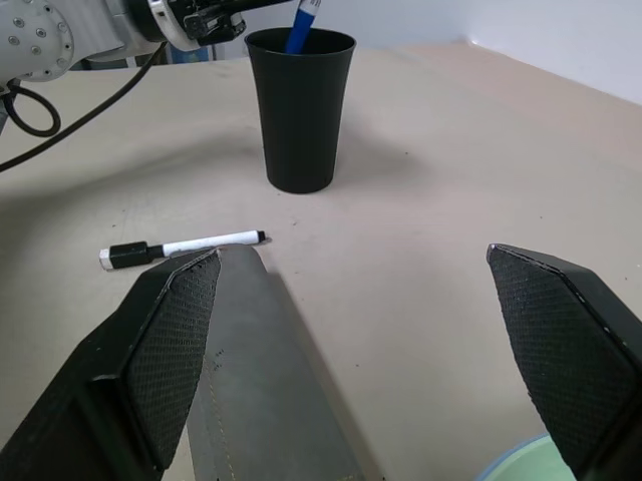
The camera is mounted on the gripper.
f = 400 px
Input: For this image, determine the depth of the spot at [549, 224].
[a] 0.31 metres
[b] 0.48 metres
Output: a
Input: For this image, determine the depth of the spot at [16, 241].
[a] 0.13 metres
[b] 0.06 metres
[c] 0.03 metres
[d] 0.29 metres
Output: d
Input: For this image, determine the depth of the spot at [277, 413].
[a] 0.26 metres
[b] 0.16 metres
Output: b
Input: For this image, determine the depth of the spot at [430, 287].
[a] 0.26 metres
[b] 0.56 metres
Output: a
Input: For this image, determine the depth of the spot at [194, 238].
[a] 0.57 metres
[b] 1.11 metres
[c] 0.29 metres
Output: c
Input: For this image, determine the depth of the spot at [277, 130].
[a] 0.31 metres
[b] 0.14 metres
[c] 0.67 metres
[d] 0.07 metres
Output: a
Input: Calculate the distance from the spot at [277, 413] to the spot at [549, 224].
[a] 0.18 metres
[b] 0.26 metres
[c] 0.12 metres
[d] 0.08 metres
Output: b
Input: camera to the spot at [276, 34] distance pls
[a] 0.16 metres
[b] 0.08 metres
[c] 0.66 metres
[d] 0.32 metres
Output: d
